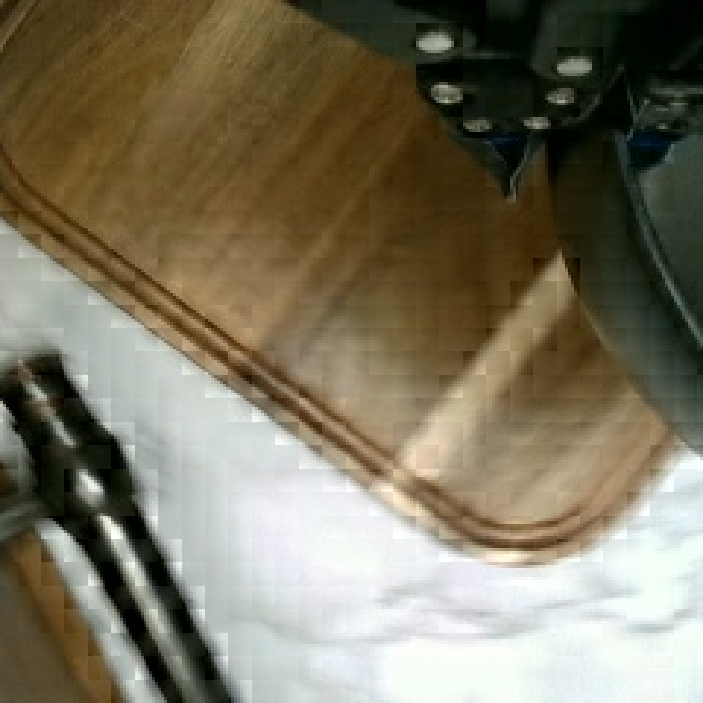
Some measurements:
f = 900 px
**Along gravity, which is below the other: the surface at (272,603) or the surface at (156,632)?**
the surface at (272,603)

